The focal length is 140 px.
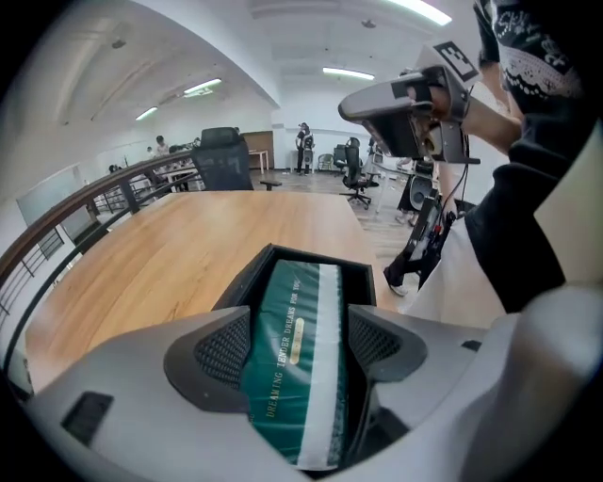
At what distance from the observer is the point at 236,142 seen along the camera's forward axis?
1003 mm

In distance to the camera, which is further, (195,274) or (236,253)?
(236,253)

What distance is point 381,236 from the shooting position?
69.95 inches

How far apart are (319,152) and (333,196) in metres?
4.698

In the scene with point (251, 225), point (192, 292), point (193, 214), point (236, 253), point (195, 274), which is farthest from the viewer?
point (193, 214)

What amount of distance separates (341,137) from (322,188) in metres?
2.377

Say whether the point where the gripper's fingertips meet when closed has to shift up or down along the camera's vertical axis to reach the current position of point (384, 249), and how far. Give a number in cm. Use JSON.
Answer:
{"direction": "down", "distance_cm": 8.0}

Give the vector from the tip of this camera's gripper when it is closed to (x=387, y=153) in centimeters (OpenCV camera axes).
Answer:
(11.7, -17.6, 5.7)

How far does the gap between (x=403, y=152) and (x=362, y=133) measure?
5.237m

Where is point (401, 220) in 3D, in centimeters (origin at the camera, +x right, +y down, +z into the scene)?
(174.8, -31.4, 213.7)

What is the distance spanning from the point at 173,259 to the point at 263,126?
527.8cm

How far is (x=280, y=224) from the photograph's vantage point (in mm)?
385

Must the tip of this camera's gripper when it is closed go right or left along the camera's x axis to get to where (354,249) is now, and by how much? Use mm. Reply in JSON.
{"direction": "right", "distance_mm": 117}

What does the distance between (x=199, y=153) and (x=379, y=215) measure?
8.487ft

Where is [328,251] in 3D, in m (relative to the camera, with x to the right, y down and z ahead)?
(0.061, 0.028, 0.303)

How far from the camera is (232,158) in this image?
1035 millimetres

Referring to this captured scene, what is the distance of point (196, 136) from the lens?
144.01 inches

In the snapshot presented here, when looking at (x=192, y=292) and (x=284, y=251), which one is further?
(x=192, y=292)

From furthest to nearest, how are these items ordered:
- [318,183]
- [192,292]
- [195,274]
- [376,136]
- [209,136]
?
[318,183], [209,136], [195,274], [192,292], [376,136]

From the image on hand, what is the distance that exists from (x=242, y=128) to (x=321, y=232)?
17.877 ft

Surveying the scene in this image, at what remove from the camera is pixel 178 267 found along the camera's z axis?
23.5 cm

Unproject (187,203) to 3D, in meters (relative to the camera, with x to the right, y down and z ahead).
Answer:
(-0.478, -0.150, 0.503)

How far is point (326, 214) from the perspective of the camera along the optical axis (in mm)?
449

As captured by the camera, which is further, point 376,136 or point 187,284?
point 187,284

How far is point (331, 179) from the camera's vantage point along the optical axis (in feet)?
13.396

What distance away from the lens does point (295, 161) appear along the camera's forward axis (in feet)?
14.988

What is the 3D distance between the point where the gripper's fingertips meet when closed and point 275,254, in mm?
80
